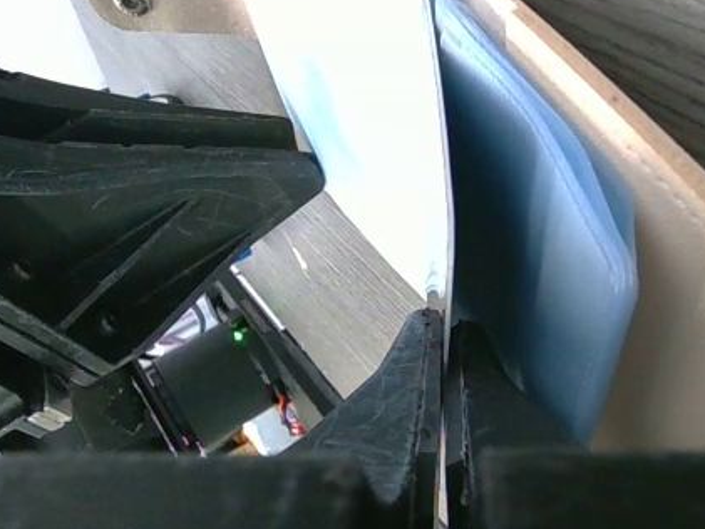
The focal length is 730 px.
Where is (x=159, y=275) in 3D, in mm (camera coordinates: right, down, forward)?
(-53, 3, 214)

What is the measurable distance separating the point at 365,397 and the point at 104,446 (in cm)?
34.4

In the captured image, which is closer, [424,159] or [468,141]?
[468,141]

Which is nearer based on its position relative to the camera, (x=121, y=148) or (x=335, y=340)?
(x=121, y=148)

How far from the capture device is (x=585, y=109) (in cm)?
9.3

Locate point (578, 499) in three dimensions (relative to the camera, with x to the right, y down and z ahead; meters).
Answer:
(0.010, 0.011, 0.032)

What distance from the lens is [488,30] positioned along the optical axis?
0.357 feet

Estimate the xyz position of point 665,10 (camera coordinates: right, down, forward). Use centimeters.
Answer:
(3.9, -3.1, 8.4)

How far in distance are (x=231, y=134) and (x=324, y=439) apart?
0.461 ft

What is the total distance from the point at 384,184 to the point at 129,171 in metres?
0.062

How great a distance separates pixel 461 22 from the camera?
4.36 inches

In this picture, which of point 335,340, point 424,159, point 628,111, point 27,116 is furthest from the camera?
point 335,340

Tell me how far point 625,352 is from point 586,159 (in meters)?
0.033

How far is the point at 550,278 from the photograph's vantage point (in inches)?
4.23

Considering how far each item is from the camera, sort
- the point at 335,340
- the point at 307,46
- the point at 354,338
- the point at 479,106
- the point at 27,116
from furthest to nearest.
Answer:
the point at 335,340 → the point at 354,338 → the point at 27,116 → the point at 307,46 → the point at 479,106

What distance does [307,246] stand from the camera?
0.959 ft

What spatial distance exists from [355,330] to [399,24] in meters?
0.177

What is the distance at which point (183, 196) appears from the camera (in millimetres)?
199

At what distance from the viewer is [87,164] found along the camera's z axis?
18.3cm

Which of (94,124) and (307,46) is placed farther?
(94,124)

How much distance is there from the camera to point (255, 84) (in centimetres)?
24.7

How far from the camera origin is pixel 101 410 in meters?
0.411

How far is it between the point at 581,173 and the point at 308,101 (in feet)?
0.352
